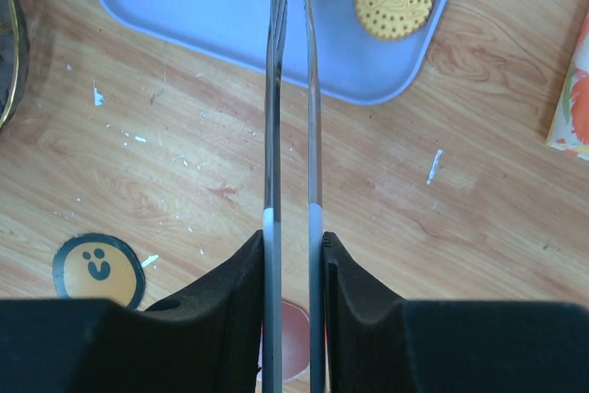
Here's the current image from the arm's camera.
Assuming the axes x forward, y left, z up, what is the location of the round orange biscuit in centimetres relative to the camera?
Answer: (21.6, -5.0, 10.9)
